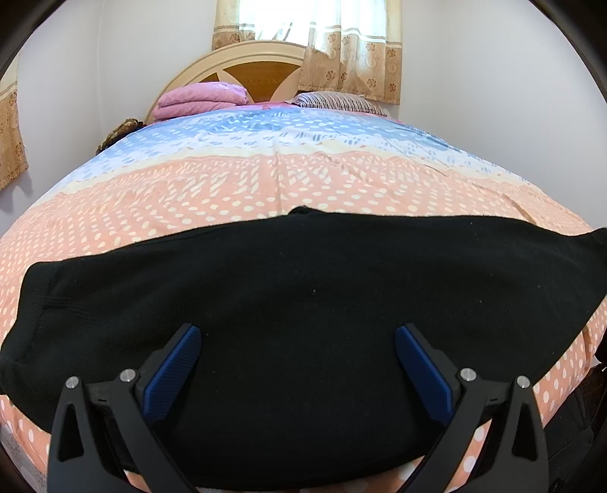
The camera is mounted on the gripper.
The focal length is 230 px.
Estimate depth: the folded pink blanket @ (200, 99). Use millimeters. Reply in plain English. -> It's 967 mm away.
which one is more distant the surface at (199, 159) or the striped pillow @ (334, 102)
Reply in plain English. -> The farther one is the striped pillow @ (334, 102).
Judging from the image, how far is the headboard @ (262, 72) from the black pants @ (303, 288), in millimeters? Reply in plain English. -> They're about 1693 mm apart.
